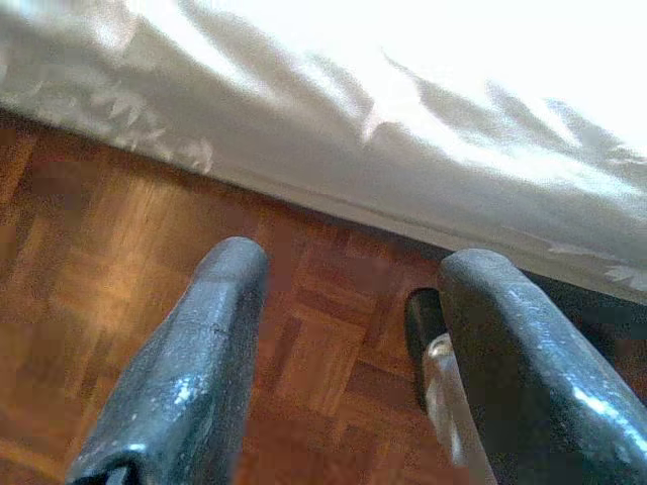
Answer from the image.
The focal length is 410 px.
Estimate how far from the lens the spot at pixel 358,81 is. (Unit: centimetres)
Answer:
25.5 cm
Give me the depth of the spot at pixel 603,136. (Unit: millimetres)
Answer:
236 mm
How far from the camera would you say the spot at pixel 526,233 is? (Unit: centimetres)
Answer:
32.2 cm
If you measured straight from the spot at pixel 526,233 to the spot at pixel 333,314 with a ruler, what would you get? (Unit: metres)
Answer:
0.384 m
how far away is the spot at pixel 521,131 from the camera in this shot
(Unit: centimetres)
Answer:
24.6 cm
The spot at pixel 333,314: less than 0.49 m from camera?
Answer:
no
